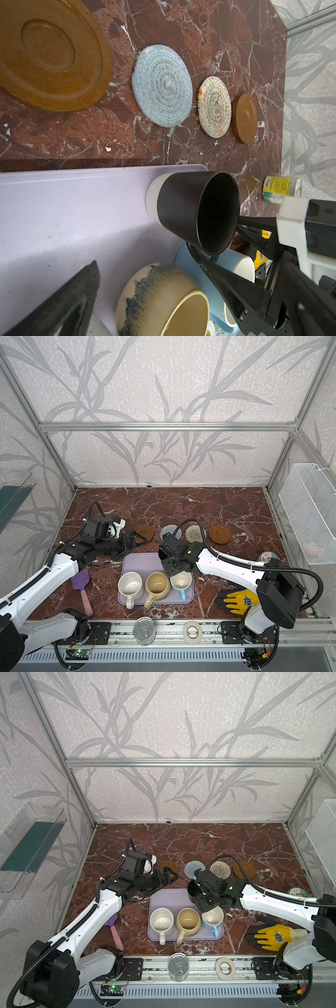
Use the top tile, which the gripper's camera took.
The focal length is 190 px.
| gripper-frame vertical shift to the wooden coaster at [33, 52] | 4 in up |
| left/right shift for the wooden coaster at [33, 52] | 5 in left |
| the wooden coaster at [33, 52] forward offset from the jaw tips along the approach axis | 5 in |
